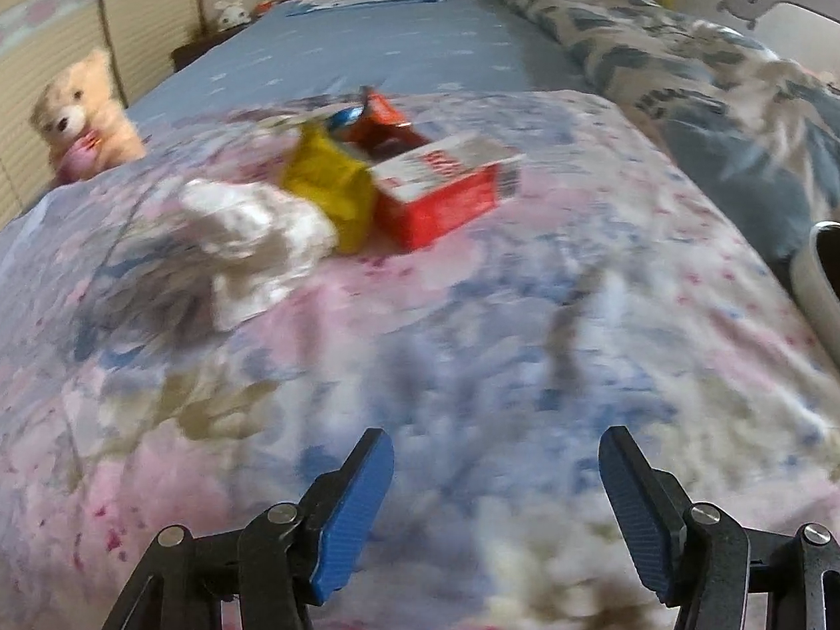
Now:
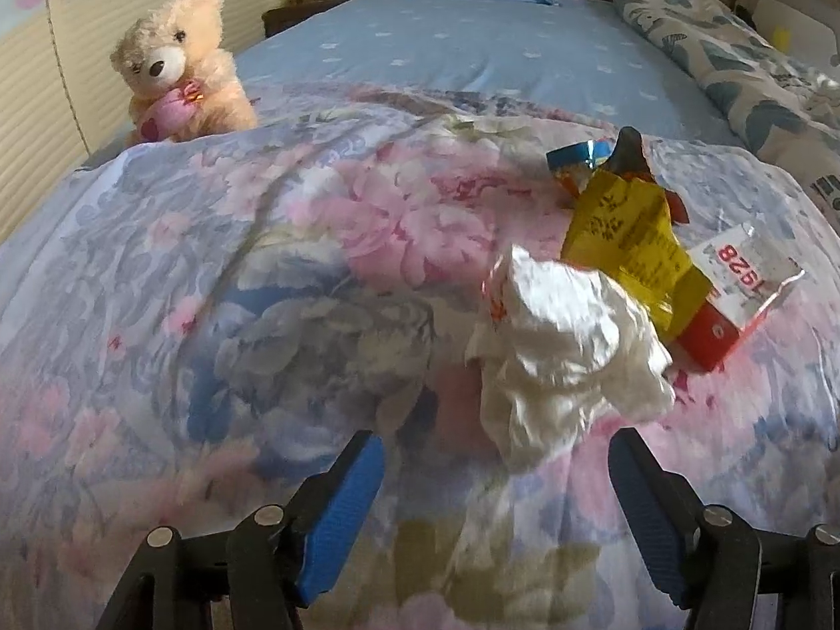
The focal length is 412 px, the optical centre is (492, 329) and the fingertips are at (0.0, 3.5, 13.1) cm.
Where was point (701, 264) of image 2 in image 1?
[394, 168]
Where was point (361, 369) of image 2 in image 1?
[164, 292]
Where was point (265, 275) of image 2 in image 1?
[125, 254]
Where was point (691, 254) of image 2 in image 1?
[387, 163]
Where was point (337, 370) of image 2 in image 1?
[153, 298]
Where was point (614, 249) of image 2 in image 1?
[289, 169]
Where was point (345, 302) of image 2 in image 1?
[167, 258]
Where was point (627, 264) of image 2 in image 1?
[298, 176]
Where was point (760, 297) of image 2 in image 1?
[453, 179]
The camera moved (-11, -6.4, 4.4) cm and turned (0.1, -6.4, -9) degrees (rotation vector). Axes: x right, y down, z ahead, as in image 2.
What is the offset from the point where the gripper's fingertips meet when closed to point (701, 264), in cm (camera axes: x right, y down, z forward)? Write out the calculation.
Same point in image 1: (394, 168)
Lens distortion: too large to triangulate
Depth ~ 16.9 cm
Right of the camera ~ 9.6 cm
Down from the camera ~ -3.0 cm
Offset = (right, down, depth) - fingertips = (9.6, -3.0, 16.9) - (0.0, 3.5, 13.1) = (9.6, -6.5, 3.8) cm
Between the fingers? no
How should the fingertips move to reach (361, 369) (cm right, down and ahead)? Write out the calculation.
Same point in image 1: (164, 292)
Lens distortion: too large to triangulate
Depth ~ 15.9 cm
Right of the camera ~ -5.2 cm
Down from the camera ~ 1.6 cm
Offset = (right, down, depth) - fingertips = (-5.2, 1.6, 15.9) - (0.0, 3.5, 13.1) = (-5.2, -1.9, 2.8) cm
Between the fingers? no
